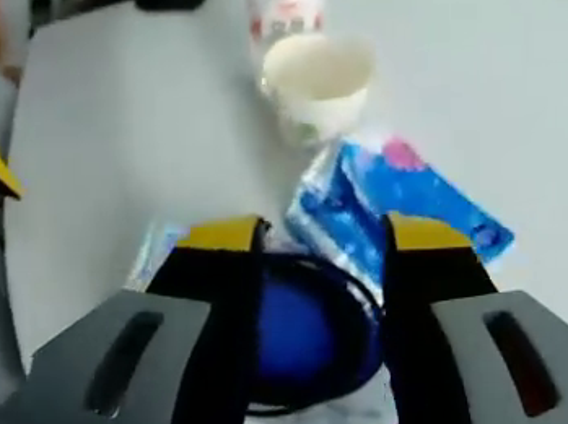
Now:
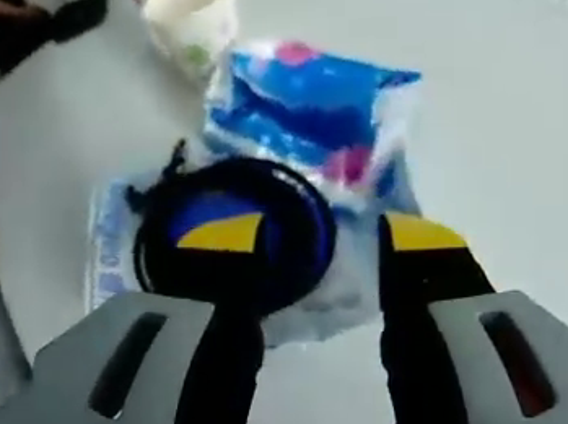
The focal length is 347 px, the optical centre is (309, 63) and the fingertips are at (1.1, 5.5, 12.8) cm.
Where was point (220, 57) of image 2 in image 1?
[330, 142]
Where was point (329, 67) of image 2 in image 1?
[430, 185]
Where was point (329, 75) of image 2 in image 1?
[429, 195]
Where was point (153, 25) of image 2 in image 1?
[269, 82]
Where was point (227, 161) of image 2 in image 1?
[304, 256]
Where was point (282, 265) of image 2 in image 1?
[324, 369]
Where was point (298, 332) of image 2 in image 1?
out of view
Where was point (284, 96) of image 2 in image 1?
[380, 207]
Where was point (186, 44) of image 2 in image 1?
[299, 121]
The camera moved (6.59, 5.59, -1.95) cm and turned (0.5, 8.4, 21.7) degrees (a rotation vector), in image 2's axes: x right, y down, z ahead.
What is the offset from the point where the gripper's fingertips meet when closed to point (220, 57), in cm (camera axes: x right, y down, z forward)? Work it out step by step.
Same point in image 1: (330, 142)
Lens distortion: small
Without the rotation = (330, 142) rotated by (-0.5, -8.4, -21.7) degrees = (309, 141)
Parallax in x = 309 - 220 = 89 px
Pixels from centre = 309 - 309 = 0 px
Depth = (focal length * move right - pixels from centre * move ahead) / parallax = (347 * 6.59 - 0 * (-1.95)) / 89 = (2286.73 - 0) / 89 = 2286.73 / 89 = 25.7 cm
Right of the camera ≈ -6.8 cm
Down from the camera ≈ -0.4 cm
Offset = (right, down, depth) - fingertips = (-6.8, -0.4, 25.7) - (1.1, 5.5, 12.8) = (-7.9, -5.9, 12.9) cm
If I closed now, would that point be between the fingertips? no
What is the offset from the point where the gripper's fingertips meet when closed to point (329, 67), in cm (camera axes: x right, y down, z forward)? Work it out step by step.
Same point in image 1: (430, 185)
Lens distortion: too large to triangulate
Depth ≈ 25.5 cm
Right of the camera = (x - centre x) * depth / focal length = (329 - 309) * 25.5 / 347 = 1.5 cm
Down from the camera = (y - centre y) * depth / focal length = (67 - 63) * 25.5 / 347 = 0.3 cm
Offset = (right, down, depth) - fingertips = (1.5, 0.3, 25.5) - (1.1, 5.5, 12.8) = (0.4, -5.2, 12.7) cm
If I closed now, would that point be between the fingertips? no
